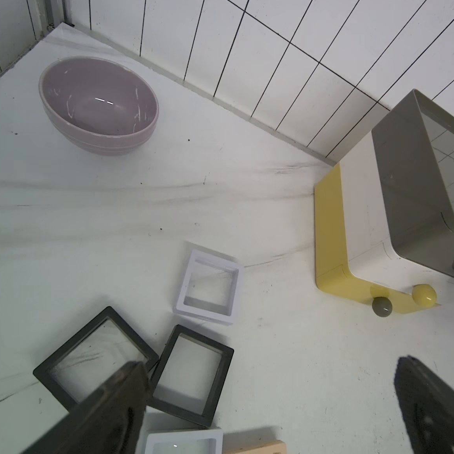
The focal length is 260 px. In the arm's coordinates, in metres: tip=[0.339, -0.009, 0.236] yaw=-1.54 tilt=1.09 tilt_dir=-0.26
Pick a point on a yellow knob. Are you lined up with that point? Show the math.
Yellow knob: pixel (424, 294)
Going straight down, the gripper lands at: (156, 383)
Offset right in the image: about 0.292 m
Offset up in the image: about 0.093 m
Image right, in the arm's axes = (cos(yaw), sin(yaw)) = (cos(-1.54), sin(-1.54)) = (0.031, -1.000)
Image up, in the arm's axes = (-sin(yaw), cos(yaw)) = (1.000, 0.031)
Move = offset right * image right + offset up * image up = 0.292 * (0.031, -1.000) + 0.093 * (1.000, 0.031) = (0.102, -0.289) m
New position = tip + move = (0.339, -0.009) + (0.102, -0.289) = (0.441, -0.298) m
Length of the move = sqrt(0.102^2 + (-0.289)^2) = 0.306 m
Lined up (within 0.02 m)? 0.306 >= 0.02, so no
